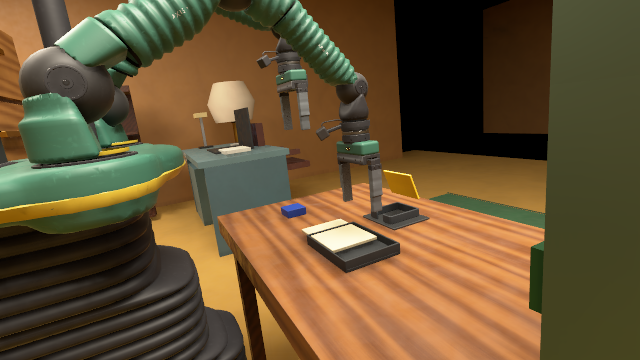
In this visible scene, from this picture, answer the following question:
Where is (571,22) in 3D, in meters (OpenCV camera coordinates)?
(0.066, -0.042, 0.086)

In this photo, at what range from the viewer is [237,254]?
86.2cm

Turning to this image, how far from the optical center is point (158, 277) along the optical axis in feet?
2.142

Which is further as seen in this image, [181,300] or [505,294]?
[181,300]

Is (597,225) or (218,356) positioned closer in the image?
(597,225)

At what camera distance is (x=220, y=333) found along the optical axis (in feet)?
2.570

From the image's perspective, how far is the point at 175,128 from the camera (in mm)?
4364

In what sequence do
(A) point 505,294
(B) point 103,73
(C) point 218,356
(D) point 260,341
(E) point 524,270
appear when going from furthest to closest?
(D) point 260,341, (C) point 218,356, (E) point 524,270, (A) point 505,294, (B) point 103,73

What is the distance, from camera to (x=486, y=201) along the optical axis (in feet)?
10.201

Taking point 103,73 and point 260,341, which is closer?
point 103,73

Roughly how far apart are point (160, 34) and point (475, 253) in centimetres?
68.2

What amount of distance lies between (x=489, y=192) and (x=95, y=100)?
3.660 meters

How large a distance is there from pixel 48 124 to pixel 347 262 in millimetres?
506

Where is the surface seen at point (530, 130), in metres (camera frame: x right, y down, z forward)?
(4.851, -1.141, 7.505)

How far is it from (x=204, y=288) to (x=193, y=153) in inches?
59.73

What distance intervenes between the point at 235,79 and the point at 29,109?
448.1cm

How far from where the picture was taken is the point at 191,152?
3308 millimetres

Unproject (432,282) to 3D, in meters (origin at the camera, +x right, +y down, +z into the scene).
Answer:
(0.196, 0.178, 0.566)

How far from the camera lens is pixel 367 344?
0.436 m

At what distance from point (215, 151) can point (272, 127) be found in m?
2.153

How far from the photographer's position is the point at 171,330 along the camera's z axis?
643 millimetres

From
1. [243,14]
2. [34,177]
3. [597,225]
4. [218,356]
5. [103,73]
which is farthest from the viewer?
[243,14]

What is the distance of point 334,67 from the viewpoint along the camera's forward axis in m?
0.664
